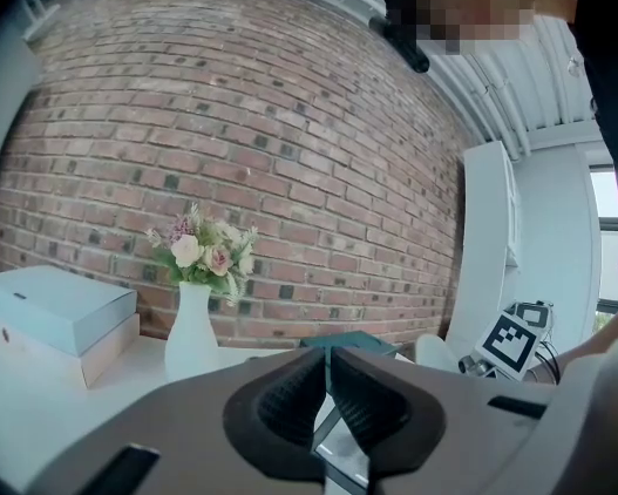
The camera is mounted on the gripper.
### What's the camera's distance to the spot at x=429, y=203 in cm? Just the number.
80.0

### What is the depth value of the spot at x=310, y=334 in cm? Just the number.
55.0

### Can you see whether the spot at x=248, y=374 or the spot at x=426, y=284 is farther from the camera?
spot at x=426, y=284

